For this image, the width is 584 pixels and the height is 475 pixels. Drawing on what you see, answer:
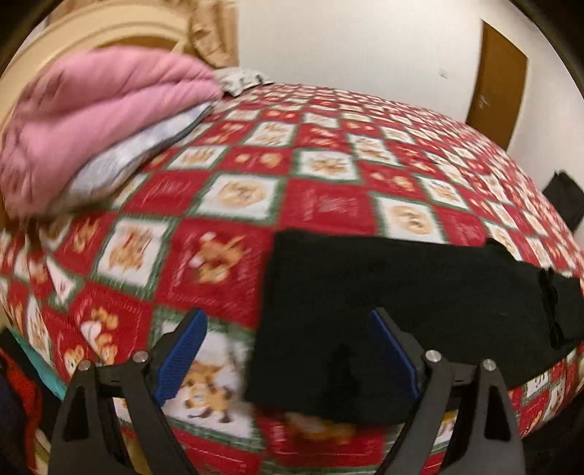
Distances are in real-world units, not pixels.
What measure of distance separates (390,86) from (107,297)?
2.474 metres

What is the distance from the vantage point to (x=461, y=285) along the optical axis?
154mm

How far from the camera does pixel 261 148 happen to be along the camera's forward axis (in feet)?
1.065

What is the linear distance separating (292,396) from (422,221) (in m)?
0.224

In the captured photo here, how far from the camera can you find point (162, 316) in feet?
0.488

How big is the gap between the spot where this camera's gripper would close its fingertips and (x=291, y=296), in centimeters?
2.3

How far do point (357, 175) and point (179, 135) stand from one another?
1.115 ft

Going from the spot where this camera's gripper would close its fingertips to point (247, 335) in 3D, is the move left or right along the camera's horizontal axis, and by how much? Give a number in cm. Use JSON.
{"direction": "left", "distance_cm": 2.6}

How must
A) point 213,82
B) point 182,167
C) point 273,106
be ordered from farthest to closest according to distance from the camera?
point 273,106 → point 213,82 → point 182,167

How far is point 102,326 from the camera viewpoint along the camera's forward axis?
132mm

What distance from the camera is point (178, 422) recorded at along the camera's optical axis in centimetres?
10.6

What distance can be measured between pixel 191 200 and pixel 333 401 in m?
0.230

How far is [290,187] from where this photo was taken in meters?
0.249

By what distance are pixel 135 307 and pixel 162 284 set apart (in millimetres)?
32

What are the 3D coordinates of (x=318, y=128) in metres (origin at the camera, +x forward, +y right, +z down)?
(0.423, 0.071, -0.258)

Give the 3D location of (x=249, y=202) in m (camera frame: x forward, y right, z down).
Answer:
(0.227, -0.037, -0.049)

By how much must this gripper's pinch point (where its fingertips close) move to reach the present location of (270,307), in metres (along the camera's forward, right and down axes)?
(0.019, -0.010, 0.005)

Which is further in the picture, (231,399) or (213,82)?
(213,82)

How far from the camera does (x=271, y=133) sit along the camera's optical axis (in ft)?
1.254

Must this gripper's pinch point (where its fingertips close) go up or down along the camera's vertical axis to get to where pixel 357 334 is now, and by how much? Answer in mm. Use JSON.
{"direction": "down", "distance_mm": 22}

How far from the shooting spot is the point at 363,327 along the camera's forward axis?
138 mm

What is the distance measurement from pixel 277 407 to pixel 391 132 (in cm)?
59.0

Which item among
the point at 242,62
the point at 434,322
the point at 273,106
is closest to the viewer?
the point at 434,322

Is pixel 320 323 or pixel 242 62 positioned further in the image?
pixel 242 62

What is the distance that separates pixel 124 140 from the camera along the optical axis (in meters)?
0.245

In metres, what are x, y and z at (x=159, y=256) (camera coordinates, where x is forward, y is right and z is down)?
(0.179, -0.113, 0.007)

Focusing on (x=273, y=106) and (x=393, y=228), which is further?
(x=273, y=106)
